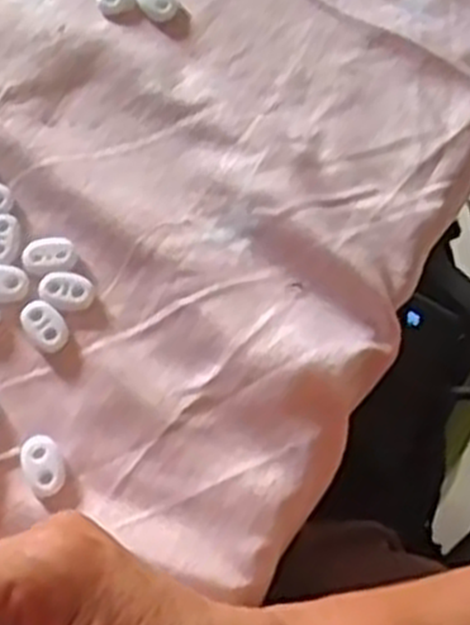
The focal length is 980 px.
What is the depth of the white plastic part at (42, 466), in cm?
36.7
